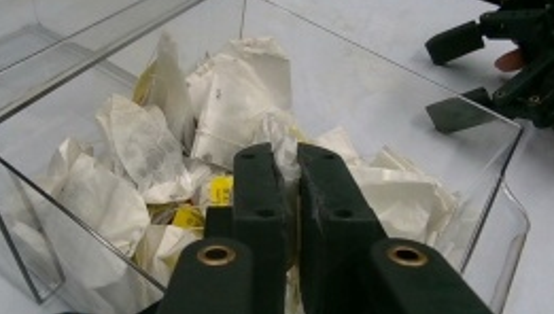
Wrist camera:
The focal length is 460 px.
(1) How far away does the spot at pixel (160, 96) sit from the point where this was shot?
Solution: 217 millimetres
(2) How far away does the spot at pixel (313, 295) sit from the point where this was shot?
Solution: 86 millimetres
(3) How far away does the spot at pixel (391, 194) sit from the point where this was shot?
Solution: 191 millimetres
(4) How far away does the spot at pixel (226, 47) sit from the point where this was shot?
Solution: 228 millimetres
(5) How far away does the spot at pixel (304, 121) sit from the point where this was shot?
Solution: 246 millimetres
(6) How far away does the spot at pixel (160, 56) sit from the point where this was shot?
Solution: 209 millimetres
